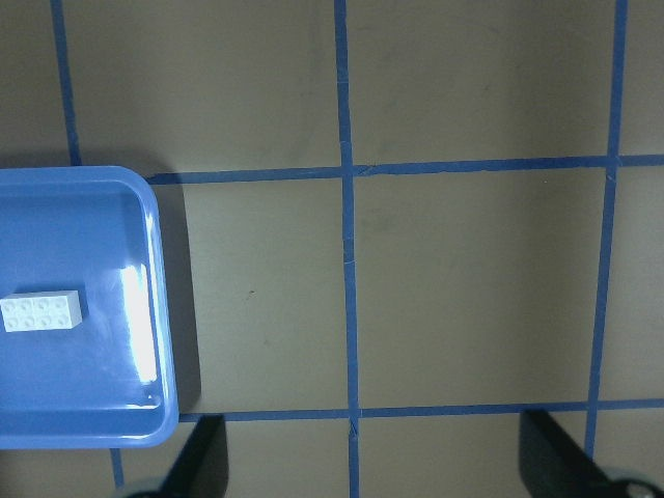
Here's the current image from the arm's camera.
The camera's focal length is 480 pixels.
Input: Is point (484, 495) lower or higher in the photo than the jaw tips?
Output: Lower.
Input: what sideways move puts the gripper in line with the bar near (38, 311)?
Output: Left 0.285 m.
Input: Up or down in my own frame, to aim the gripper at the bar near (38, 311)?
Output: Down.
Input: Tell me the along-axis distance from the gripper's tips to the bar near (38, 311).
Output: Around 0.280 m.
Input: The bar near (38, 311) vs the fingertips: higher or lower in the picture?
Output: Higher.
